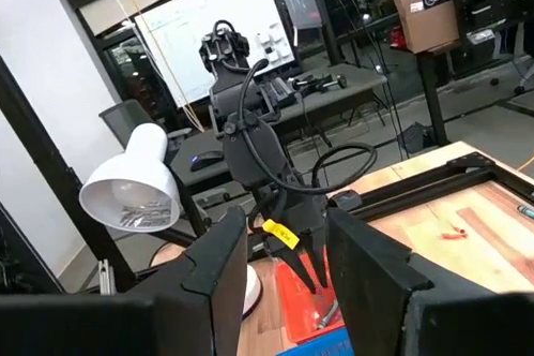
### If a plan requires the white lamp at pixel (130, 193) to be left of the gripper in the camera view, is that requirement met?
Yes

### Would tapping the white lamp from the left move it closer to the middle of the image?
Yes

